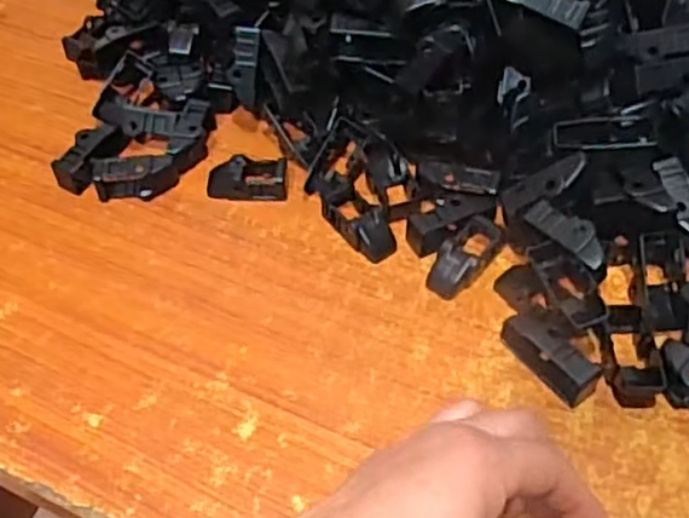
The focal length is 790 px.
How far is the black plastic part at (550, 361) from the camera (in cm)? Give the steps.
Endpoints: (507, 318), (592, 392)
Physical size: about 5.6 cm
Size in the image = sqrt((592 - 507)^2 + (392 - 318)^2) = 113 px
Depth = focal length * physical size / size in the image = 790 * 5.6 / 113 = 39.2 cm
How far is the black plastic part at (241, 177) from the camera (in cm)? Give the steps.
Endpoints: (208, 178), (286, 178)
Physical size: about 4.8 cm
Size in the image = 286 - 208 = 78 px
Depth = focal length * physical size / size in the image = 790 * 4.8 / 78 = 48.6 cm
